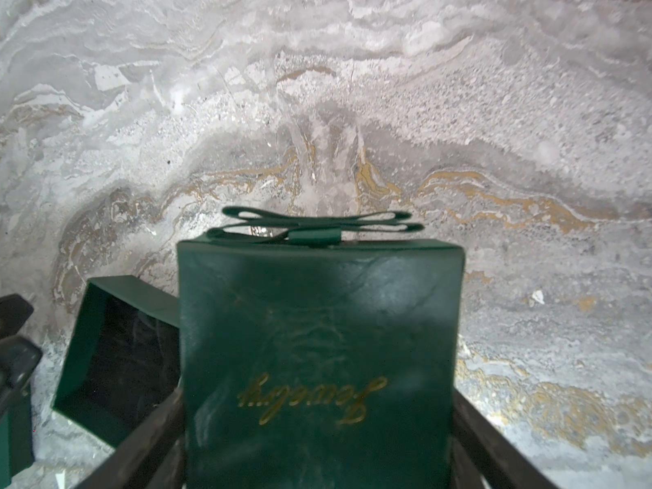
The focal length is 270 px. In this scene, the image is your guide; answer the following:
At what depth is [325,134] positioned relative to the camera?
179 millimetres

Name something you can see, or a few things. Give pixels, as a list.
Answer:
- green lid (319, 321)

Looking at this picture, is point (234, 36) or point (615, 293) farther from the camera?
point (234, 36)

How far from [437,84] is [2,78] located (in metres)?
0.38

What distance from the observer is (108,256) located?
0.21m

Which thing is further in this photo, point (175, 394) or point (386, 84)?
point (386, 84)

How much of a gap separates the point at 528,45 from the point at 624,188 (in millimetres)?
89

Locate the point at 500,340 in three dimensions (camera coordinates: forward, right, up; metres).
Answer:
(0.154, 0.096, -0.049)

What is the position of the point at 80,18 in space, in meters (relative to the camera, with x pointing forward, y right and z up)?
(0.224, -0.210, 0.181)

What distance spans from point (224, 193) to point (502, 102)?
0.18m

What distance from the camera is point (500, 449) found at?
0.07 metres

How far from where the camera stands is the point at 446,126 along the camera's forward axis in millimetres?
165

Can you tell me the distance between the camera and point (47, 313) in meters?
0.21

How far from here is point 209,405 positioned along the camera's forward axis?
0.267 ft

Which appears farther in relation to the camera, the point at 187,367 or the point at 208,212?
the point at 208,212

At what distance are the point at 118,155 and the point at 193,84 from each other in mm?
80

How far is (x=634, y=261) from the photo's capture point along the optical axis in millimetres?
145

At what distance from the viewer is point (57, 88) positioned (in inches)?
8.89
